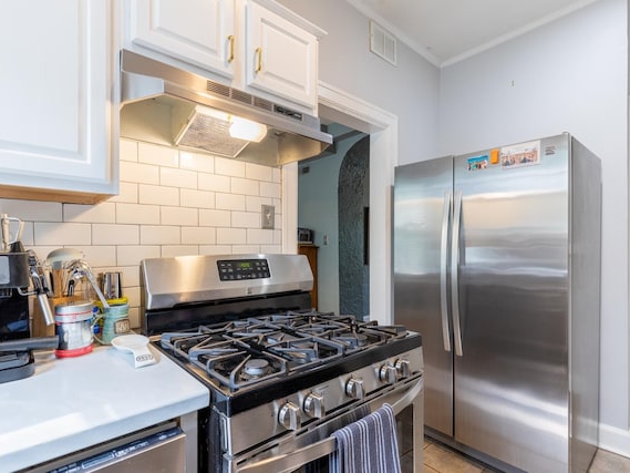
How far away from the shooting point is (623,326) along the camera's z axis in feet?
7.10

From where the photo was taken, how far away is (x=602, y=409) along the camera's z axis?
2217mm

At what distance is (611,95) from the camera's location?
7.28 ft

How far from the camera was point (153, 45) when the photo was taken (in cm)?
107

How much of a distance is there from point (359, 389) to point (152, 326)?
2.52ft

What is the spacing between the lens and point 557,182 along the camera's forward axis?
1.70 metres

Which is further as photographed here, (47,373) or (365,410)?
(365,410)

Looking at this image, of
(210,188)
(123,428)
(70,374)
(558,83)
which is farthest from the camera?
(558,83)

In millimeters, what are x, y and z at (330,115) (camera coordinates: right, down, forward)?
(92, -736, 2165)

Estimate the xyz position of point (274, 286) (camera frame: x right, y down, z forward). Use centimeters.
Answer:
(-19, 23, 163)

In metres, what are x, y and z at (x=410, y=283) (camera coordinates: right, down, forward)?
(0.59, 0.29, 2.22)

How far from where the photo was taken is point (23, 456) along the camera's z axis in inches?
22.5

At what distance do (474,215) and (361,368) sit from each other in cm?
127

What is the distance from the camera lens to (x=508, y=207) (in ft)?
6.05

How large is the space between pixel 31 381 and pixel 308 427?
67cm

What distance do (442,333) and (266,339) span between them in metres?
1.29

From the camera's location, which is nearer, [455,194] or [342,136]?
[455,194]

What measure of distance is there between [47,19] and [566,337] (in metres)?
2.28

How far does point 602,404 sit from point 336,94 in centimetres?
246

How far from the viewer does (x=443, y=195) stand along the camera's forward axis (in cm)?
208

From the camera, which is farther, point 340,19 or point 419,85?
point 419,85

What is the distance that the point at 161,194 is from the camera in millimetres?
1437

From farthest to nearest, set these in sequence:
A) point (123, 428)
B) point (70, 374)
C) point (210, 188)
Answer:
point (210, 188)
point (70, 374)
point (123, 428)
